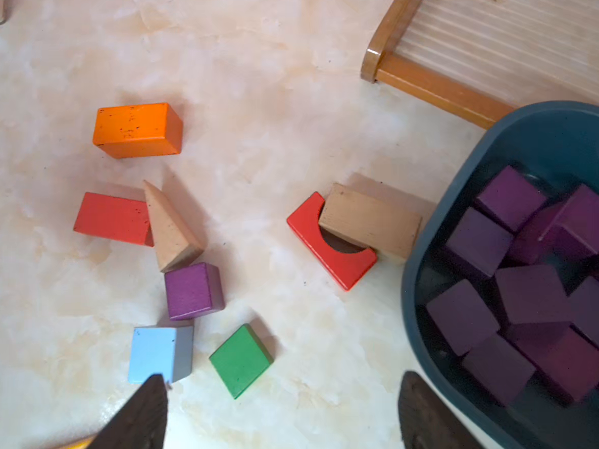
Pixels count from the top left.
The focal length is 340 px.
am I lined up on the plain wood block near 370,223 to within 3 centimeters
No

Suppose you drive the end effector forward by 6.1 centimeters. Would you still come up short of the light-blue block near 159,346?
Yes

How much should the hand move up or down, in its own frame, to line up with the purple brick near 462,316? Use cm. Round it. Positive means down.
6

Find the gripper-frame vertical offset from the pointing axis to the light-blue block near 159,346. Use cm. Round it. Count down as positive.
8

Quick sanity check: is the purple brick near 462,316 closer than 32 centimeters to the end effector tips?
Yes

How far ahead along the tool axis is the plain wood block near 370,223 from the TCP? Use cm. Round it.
13

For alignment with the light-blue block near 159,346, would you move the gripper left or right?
left

